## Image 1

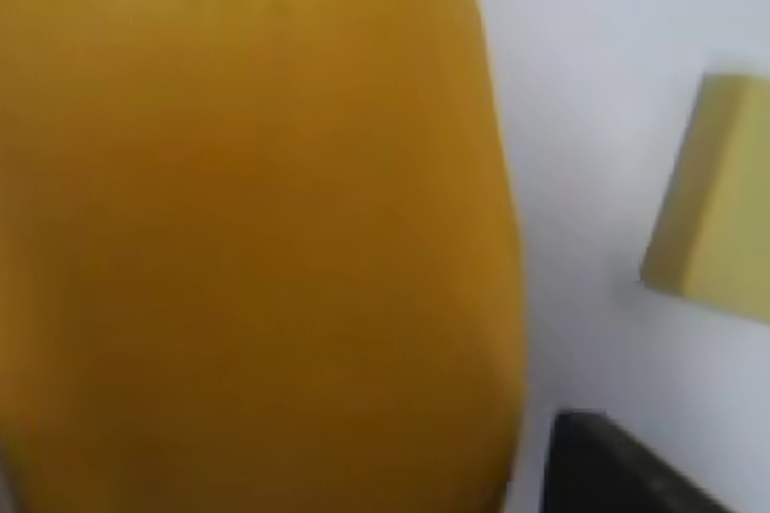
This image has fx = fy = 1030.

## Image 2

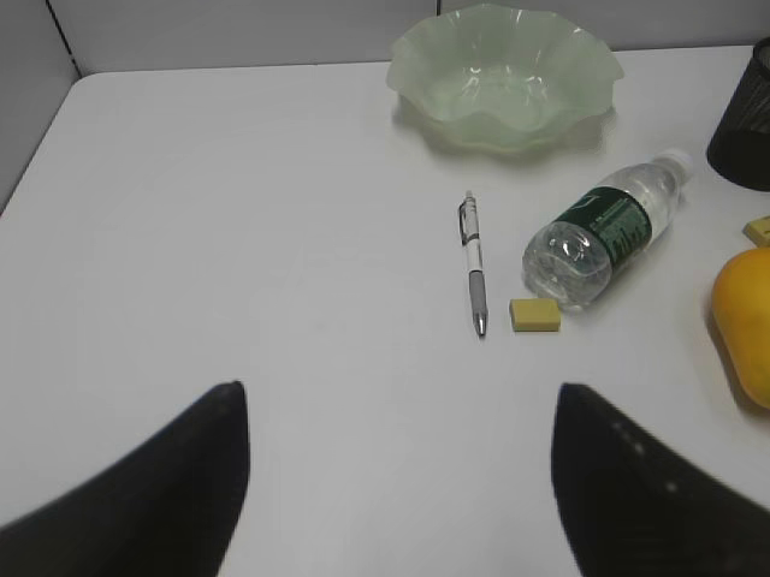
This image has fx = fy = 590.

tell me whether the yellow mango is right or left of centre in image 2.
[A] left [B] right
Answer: B
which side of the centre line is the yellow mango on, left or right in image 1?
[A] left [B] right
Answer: A
